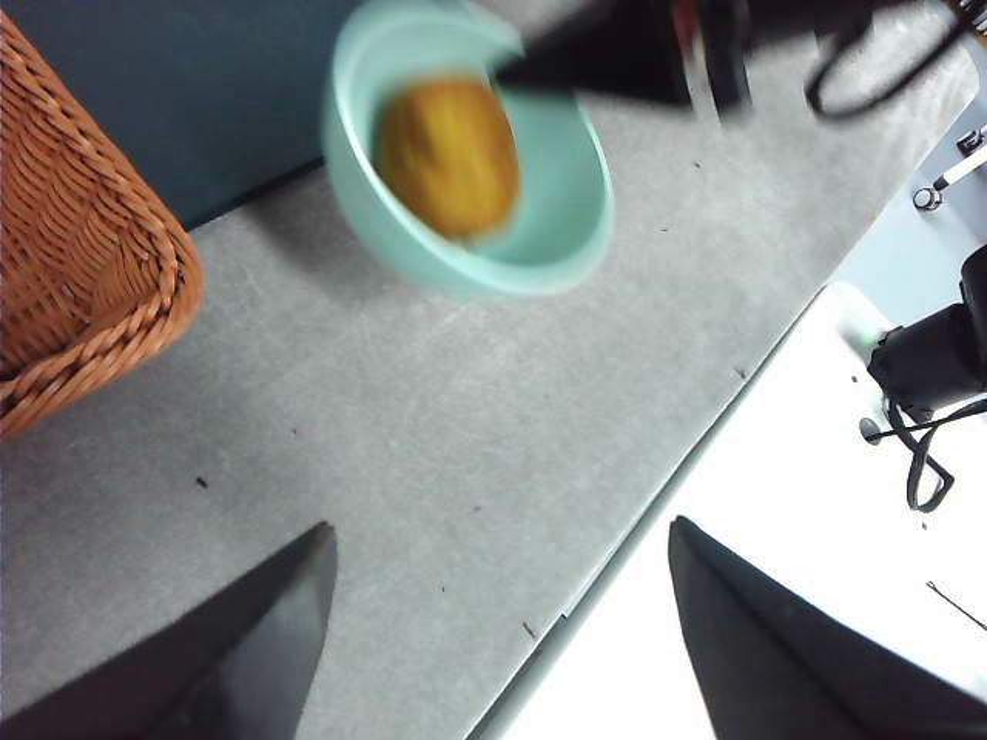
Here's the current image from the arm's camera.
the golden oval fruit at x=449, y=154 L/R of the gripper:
left
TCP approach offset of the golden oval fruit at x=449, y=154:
213 millimeters
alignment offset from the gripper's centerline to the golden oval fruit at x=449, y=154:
25 millimeters left, 52 millimeters up
